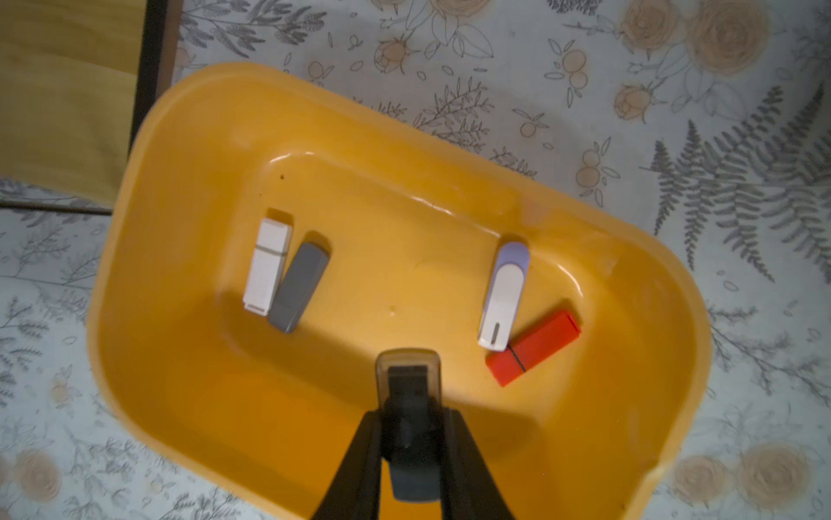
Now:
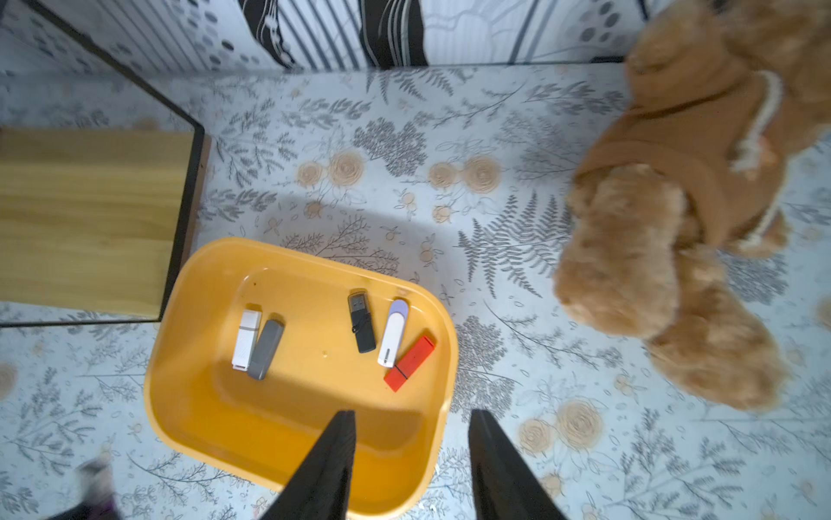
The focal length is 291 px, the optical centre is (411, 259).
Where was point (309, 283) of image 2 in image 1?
[375, 191]
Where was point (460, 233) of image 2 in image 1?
[658, 145]
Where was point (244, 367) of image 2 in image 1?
[263, 309]
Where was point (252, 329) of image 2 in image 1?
[277, 252]
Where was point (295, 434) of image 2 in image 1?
[340, 417]
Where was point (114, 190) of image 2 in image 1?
out of view
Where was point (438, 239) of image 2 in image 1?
[616, 150]
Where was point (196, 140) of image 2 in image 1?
out of view
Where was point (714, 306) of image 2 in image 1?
out of view
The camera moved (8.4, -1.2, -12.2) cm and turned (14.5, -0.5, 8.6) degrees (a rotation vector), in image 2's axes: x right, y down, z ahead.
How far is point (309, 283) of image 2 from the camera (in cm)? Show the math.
Same point in image 1: (375, 191)
Lens distortion: small
Without the rotation = (375, 191) rotated by (-14.5, 0.5, -8.6) degrees = (374, 271)
Parallax in x = 374 − 309 = 65 px
Pixels from centre = 374 − 411 = -37 px
Depth = (focal length × move right − pixels from centre × move ahead) / parallax = (291 × 8.4 − (-37) × (-12.2)) / 65 = (2444.4 − 451.4) / 65 = 1993 / 65 = 30.7 cm
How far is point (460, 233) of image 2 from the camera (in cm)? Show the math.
Same point in image 1: (658, 145)
Lens distortion: small
Without the rotation = (658, 145) rotated by (-14.5, 0.5, -8.6) degrees = (630, 191)
Parallax in x = 630 − 460 = 170 px
Pixels from centre = 630 − 411 = 219 px
Depth = (focal length × move right − pixels from centre × move ahead) / parallax = (291 × 8.4 − 219 × (-12.2)) / 170 = (2444.4 − (-2671.8)) / 170 = 5116.2 / 170 = 30.1 cm
